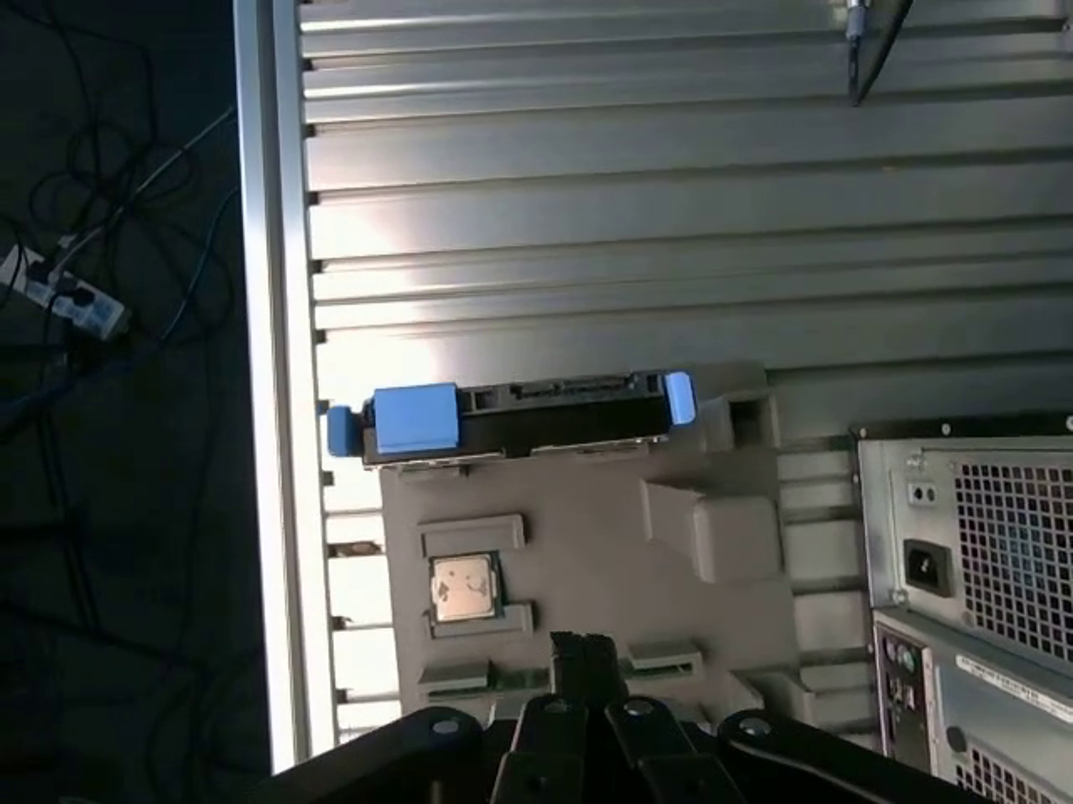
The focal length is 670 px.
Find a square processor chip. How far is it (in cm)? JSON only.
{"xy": [465, 587], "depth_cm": 34.8}
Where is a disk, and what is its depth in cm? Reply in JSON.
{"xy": [512, 416], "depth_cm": 21.5}
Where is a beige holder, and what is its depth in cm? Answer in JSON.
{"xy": [570, 551], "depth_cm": 35.8}
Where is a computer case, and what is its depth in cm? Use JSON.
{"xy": [981, 587], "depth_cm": 29.0}
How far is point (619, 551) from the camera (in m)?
0.359
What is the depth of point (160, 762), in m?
1.122
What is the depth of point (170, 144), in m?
1.170
